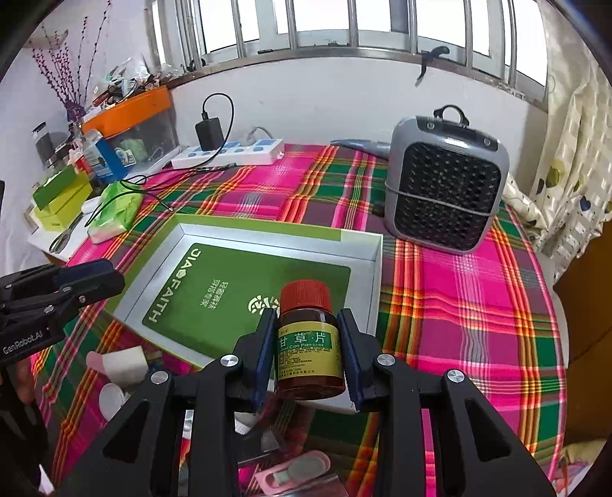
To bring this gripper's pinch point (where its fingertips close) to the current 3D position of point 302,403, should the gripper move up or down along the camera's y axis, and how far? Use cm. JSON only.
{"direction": "down", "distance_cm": 6.4}

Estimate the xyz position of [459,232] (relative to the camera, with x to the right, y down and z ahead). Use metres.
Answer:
(0.150, -0.024, 0.191)

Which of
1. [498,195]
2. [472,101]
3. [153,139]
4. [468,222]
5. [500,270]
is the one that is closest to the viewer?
[498,195]

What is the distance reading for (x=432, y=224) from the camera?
20.1 centimetres

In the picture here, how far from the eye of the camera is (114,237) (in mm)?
302

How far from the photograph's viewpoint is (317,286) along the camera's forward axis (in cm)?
11.7

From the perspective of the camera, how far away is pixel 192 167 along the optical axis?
43.2cm

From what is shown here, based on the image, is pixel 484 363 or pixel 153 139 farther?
pixel 153 139

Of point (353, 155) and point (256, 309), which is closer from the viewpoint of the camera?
point (256, 309)

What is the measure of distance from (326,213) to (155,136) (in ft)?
1.91

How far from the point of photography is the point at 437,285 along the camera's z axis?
0.20 metres

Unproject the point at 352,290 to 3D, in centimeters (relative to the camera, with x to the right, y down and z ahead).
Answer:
(4.3, 3.0, 20.2)

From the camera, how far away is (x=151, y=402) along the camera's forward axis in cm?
5.0

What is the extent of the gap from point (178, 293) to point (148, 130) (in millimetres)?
545

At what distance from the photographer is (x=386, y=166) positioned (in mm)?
369

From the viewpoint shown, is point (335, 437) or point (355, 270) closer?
point (335, 437)

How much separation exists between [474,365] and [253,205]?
306 millimetres

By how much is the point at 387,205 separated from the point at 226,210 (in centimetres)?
20.9

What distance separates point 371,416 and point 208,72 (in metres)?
0.75

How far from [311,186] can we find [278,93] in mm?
339

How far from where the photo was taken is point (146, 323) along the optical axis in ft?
0.63

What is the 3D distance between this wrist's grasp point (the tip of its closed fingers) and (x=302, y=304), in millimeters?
26

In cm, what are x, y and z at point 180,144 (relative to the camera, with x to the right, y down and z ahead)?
(-40.1, -36.4, 62.2)

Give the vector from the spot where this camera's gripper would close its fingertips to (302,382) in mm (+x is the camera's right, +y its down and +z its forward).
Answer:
(-2, 13, -46)

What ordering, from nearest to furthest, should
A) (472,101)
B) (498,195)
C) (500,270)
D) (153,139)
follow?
1. (498,195)
2. (500,270)
3. (472,101)
4. (153,139)

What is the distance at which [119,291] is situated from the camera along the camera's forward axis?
132 millimetres

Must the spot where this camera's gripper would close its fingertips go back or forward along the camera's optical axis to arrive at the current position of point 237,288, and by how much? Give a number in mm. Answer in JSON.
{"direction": "forward", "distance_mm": 85}
